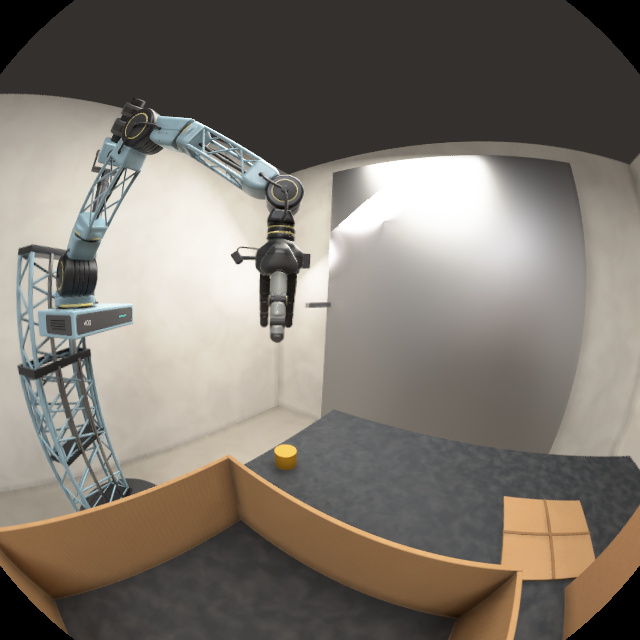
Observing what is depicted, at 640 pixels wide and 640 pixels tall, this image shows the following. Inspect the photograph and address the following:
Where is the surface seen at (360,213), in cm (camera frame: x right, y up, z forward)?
(33.7, 88.6, 187.2)

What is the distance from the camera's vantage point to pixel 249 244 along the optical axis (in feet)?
6.967

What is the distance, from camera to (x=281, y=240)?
463 millimetres

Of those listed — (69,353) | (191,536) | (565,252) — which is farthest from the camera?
(565,252)

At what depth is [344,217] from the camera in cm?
195.9

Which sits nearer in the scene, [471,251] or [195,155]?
[195,155]

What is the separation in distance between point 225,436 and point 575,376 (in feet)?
9.621

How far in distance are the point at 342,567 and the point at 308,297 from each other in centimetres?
217.7

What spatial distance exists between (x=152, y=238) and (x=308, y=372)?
72.76 inches

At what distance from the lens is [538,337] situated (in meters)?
1.171

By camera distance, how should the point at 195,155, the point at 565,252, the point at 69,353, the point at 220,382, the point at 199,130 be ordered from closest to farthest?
1. the point at 199,130
2. the point at 195,155
3. the point at 69,353
4. the point at 565,252
5. the point at 220,382

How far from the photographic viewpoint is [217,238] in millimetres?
1830

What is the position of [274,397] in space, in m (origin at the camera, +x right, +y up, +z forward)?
(-0.514, -0.875, 2.619)

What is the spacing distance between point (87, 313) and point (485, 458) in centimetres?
139.6

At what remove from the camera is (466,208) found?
4.572 ft

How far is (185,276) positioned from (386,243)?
1.568 meters

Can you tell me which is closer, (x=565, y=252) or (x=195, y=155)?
(x=195, y=155)

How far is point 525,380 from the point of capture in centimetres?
122.8

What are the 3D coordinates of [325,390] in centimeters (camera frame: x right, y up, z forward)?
(5.1, -65.2, 218.5)

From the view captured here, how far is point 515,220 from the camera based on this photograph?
3.925 ft

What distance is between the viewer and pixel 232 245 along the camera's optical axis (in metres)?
1.968

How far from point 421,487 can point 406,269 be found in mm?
1478

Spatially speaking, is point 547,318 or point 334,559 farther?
point 547,318
